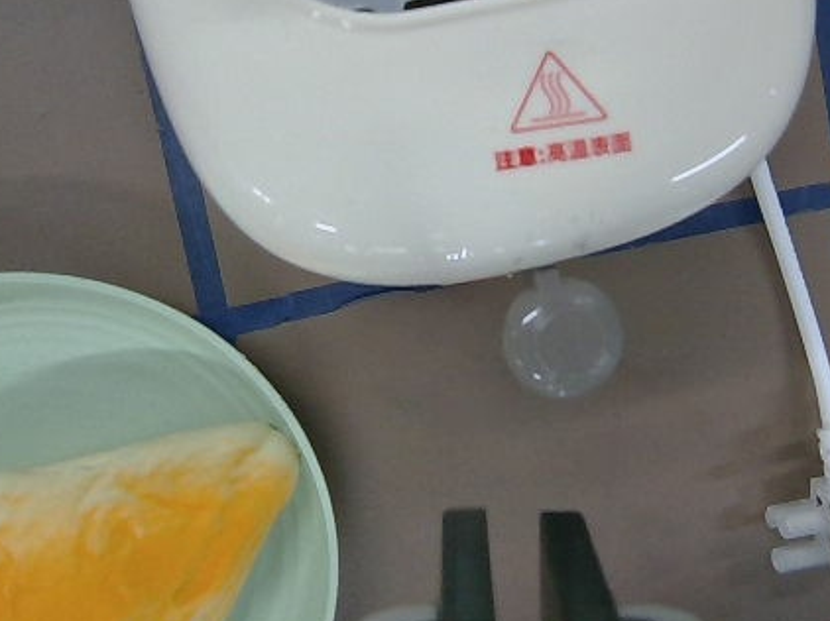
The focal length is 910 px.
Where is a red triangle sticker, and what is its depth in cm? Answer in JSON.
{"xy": [557, 101], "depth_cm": 16.5}
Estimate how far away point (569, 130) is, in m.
0.165
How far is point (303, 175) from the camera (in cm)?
16.3
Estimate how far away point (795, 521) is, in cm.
33.3
